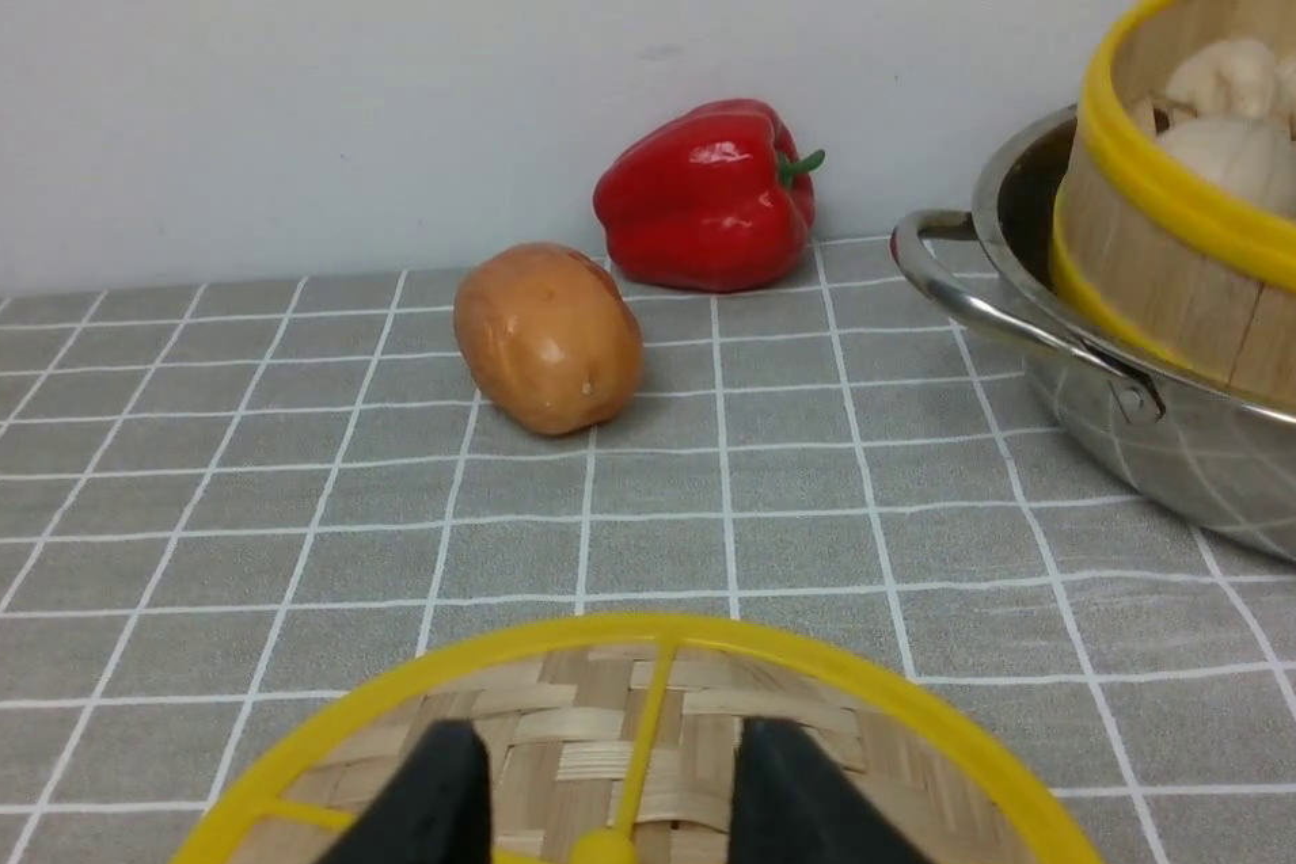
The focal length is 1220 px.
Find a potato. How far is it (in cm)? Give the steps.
Pixel: (548, 337)
Edge pixels: (499, 253), (597, 423)
Apparent size = sqrt((597 - 499)^2 + (423 - 253)^2) = 196 px
True size: about 6.7 cm
Distance from the camera = focal length * true size / apparent size = 1220 * 6.7 / 196 = 41.7 cm
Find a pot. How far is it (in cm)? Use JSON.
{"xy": [1204, 463], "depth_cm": 31.8}
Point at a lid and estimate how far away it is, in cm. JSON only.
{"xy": [580, 707], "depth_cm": 30.0}
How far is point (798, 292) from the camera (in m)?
0.487
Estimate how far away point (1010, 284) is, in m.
0.338
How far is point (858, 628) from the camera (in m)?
0.329
